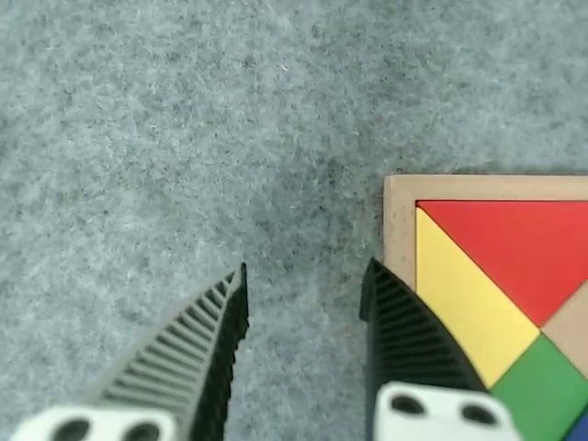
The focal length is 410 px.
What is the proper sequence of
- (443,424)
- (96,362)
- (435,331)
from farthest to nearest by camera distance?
1. (96,362)
2. (435,331)
3. (443,424)

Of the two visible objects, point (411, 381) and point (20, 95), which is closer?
point (411, 381)

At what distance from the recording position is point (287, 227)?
0.151m

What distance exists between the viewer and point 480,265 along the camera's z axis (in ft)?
0.508

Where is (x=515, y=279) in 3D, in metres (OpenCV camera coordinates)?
(0.084, 0.022, 0.155)

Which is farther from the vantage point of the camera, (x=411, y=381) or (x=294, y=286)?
(x=294, y=286)

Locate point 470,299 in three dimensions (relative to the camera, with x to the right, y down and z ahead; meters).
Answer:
(0.066, 0.029, 0.154)

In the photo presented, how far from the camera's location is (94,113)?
5.94 inches

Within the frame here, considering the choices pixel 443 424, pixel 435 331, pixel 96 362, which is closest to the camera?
pixel 443 424

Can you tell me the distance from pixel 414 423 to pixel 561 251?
12.2 cm

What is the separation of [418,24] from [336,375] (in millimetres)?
132

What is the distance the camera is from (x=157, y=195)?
0.151 metres

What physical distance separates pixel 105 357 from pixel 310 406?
76mm

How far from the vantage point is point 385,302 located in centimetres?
10.6

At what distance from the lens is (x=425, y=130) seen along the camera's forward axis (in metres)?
0.154

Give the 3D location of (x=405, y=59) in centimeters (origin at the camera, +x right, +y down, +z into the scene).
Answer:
(4.2, -6.0, 15.4)

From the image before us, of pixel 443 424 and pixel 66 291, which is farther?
pixel 66 291

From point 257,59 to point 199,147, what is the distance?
0.127ft

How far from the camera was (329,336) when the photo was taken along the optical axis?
15.1 centimetres

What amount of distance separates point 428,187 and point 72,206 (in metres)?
0.130

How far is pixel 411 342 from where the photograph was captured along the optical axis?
9.1cm

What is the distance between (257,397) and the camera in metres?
0.151

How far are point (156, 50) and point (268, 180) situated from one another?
0.062 meters
